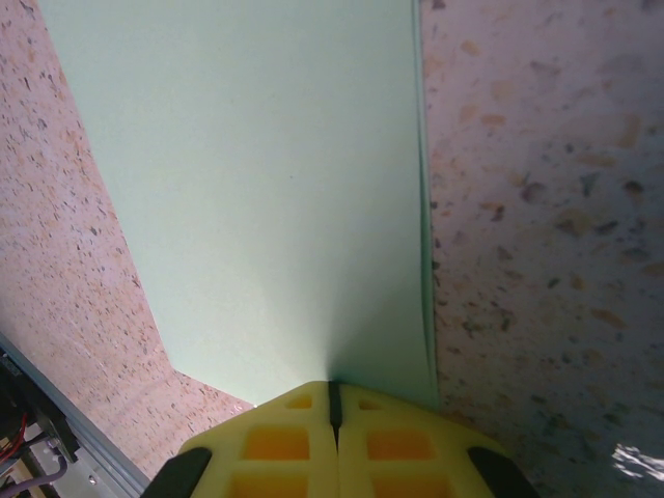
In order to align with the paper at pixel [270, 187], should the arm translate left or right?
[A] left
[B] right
A
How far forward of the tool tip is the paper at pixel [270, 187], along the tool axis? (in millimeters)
7mm.
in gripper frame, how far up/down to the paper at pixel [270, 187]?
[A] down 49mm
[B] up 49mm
B
